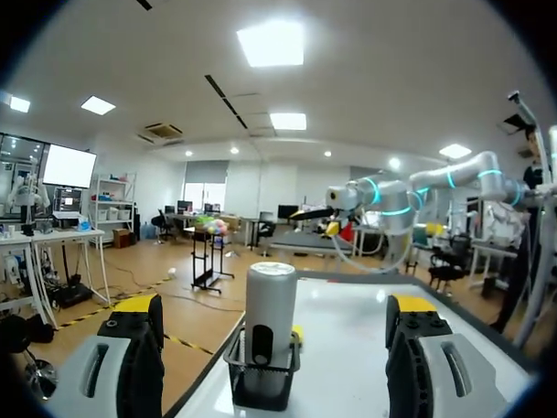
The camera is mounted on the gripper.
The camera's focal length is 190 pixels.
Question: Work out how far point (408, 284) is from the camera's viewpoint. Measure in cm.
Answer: Around 62 cm.

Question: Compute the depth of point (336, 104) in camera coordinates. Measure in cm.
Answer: The camera is 250 cm from point (336, 104).

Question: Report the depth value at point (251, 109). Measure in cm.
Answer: I'd say 283 cm.

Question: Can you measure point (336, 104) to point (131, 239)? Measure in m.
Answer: Roughly 4.83 m.

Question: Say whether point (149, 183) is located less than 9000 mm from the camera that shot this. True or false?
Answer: true

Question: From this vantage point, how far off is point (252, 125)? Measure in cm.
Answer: It's about 347 cm away.

